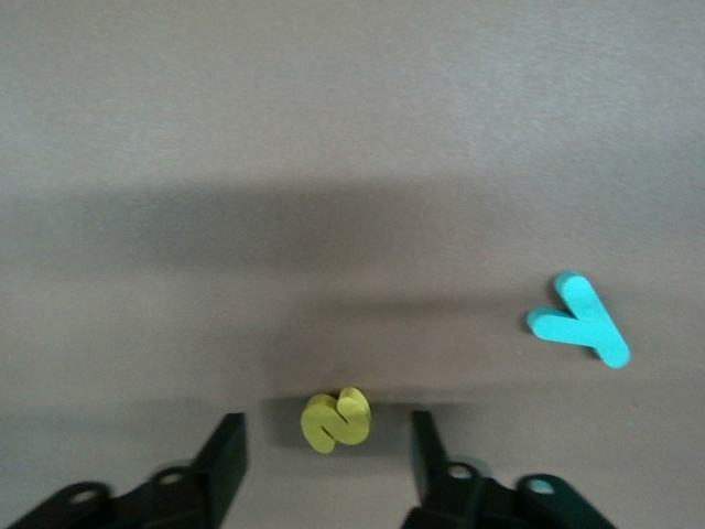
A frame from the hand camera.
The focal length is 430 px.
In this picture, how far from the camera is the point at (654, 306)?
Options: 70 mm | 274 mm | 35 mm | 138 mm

138 mm

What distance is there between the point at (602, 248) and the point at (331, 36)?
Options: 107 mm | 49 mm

107 mm

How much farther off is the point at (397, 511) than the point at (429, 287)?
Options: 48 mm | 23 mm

23 mm

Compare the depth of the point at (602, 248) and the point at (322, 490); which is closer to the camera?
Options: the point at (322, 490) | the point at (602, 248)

the point at (602, 248)

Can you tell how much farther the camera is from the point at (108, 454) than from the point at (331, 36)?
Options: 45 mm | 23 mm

45 mm

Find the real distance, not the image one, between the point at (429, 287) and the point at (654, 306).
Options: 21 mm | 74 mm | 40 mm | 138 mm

74 mm

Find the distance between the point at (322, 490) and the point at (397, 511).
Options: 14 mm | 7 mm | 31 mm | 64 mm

31 mm

